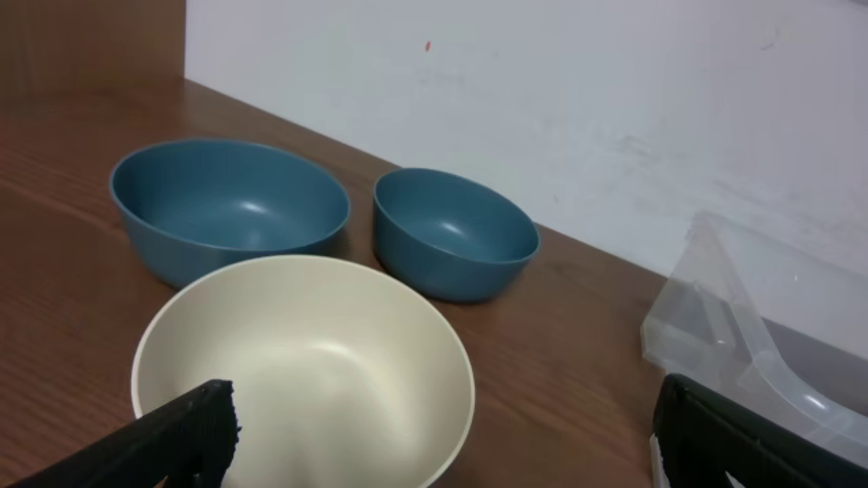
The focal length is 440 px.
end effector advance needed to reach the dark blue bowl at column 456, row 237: 37.5cm
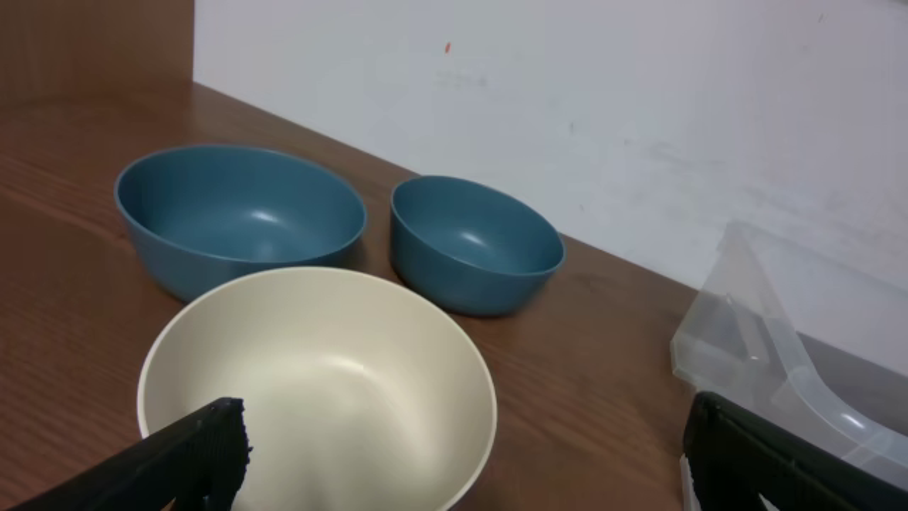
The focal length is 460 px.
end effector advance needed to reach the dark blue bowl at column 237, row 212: 30.7cm
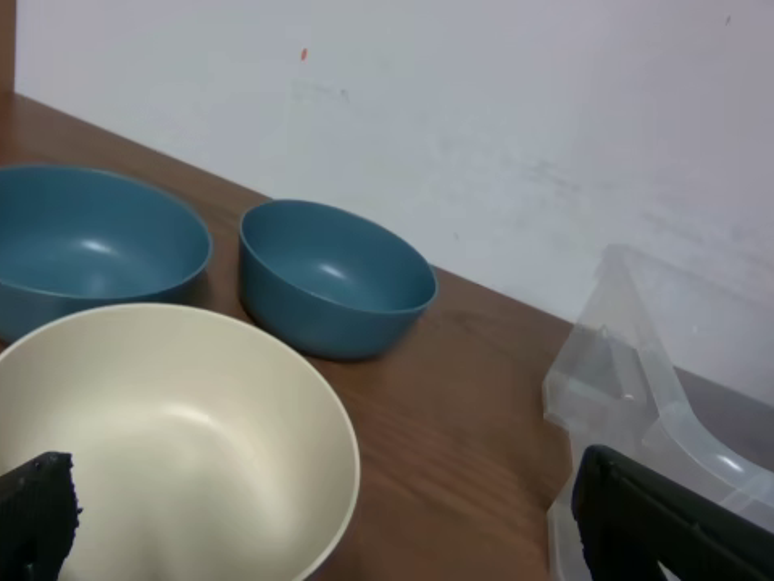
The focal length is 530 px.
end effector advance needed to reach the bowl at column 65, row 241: 31.5cm
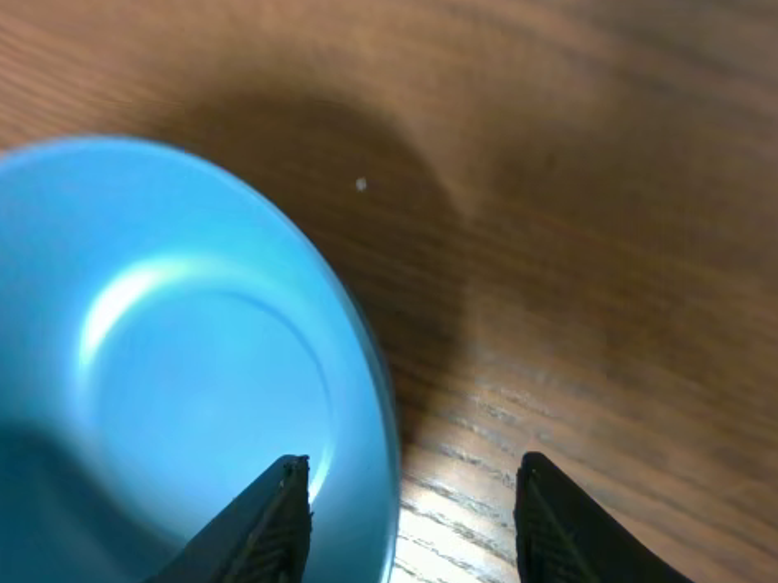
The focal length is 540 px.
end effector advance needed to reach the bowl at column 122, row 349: 9.9cm
